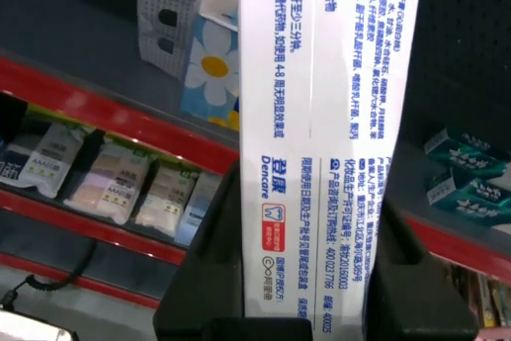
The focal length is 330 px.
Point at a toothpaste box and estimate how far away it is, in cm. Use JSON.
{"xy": [461, 194], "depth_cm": 45.0}
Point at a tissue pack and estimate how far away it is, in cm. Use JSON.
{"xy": [454, 147], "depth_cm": 52.1}
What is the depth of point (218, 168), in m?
0.42
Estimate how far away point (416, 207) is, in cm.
46.7
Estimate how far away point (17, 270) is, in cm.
105.1
